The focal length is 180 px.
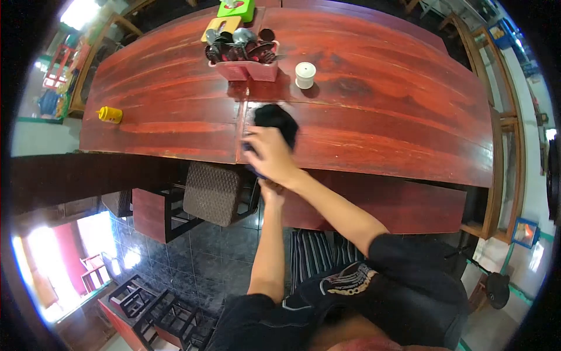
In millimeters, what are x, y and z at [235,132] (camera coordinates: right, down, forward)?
(-141, -133, 482)

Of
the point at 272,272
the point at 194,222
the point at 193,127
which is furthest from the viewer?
the point at 194,222

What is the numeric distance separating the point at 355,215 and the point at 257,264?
246 mm

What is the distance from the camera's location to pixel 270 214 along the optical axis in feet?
1.51

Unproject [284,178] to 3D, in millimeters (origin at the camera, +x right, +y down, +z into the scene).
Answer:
(-3, -3, 383)

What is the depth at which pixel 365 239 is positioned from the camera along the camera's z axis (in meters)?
0.32

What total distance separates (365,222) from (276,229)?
21.7 cm

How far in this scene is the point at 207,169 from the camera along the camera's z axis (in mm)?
781

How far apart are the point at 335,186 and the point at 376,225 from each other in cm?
47.6

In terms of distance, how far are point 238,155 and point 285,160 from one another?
6.23 inches

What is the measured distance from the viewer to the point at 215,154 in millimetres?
486

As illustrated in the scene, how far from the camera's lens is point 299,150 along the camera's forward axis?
0.47m

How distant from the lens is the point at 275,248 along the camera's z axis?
1.360 ft

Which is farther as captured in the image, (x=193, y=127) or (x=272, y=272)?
(x=193, y=127)

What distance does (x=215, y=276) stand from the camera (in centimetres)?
137.8

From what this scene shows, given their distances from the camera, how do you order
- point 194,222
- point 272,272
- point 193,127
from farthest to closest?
point 194,222 > point 193,127 > point 272,272

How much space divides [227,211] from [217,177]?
0.16 metres

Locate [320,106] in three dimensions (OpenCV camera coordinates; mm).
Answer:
(94, -201, 461)

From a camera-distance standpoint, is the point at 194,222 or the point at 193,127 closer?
the point at 193,127

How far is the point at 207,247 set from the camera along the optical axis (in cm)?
135.2

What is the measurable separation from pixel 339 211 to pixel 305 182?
0.10 m

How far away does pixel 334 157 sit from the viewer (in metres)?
0.47
